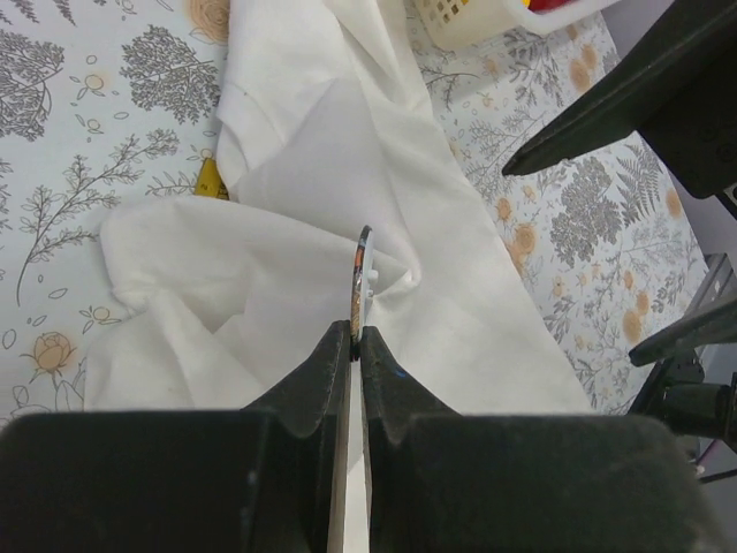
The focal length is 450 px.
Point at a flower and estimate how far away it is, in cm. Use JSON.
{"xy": [213, 25], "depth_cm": 30.1}
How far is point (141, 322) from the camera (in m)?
0.253
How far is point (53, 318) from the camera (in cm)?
23.7
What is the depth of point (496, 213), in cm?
42.8
